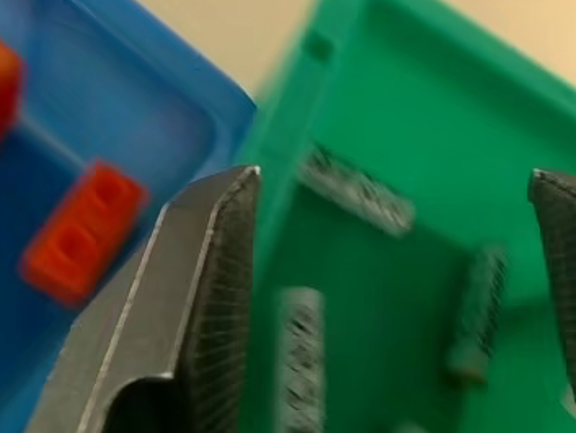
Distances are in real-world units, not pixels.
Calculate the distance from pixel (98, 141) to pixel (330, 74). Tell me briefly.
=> As the crow flies, pixel (98, 141) to pixel (330, 74) is 7.7cm.
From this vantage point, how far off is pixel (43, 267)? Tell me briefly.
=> The distance from the camera to pixel (43, 267) is 16.1cm.
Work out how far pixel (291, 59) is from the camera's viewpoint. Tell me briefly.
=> Measured from the camera, pixel (291, 59) is 13.6cm away.
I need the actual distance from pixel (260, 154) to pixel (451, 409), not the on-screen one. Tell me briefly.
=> Pixel (260, 154) and pixel (451, 409) are 12.8cm apart.
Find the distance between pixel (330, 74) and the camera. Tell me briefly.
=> The z-distance from the camera to pixel (330, 74) is 13.9cm.
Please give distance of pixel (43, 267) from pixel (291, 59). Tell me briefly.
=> The distance of pixel (43, 267) from pixel (291, 59) is about 8.1cm.
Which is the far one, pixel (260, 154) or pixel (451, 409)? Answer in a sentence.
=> Between pixel (260, 154) and pixel (451, 409), the one lying at greater depth is pixel (451, 409).
